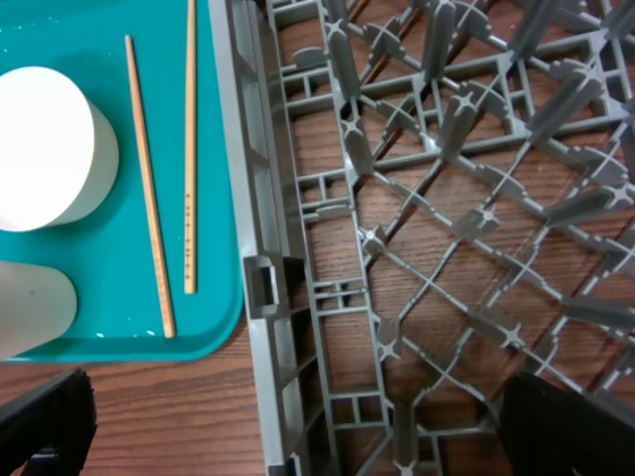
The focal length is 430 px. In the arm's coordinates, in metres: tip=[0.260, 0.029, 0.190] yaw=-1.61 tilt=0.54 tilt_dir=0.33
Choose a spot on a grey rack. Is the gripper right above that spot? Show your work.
Grey rack: pixel (474, 198)
Spot straight below the gripper: (359, 311)
Offset right in the picture: about 0.073 m
Offset up in the picture: about 0.073 m
Picture right, in the arm's axes = (cos(yaw), sin(yaw)) = (cos(-1.61), sin(-1.61)) = (-0.039, -0.999)
Picture up, in the arm's axes = (-sin(yaw), cos(yaw)) = (0.999, -0.039)
Move = offset right * picture right + offset up * picture up = 0.073 * (-0.039, -0.999) + 0.073 * (0.999, -0.039) = (0.070, -0.076) m
Target = tip + move = (0.260, 0.029) + (0.070, -0.076) = (0.330, -0.047) m
Distance to move = sqrt(0.070^2 + (-0.076)^2) = 0.103 m
Lined up (within 0.02 m)? 0.103 >= 0.02, so no
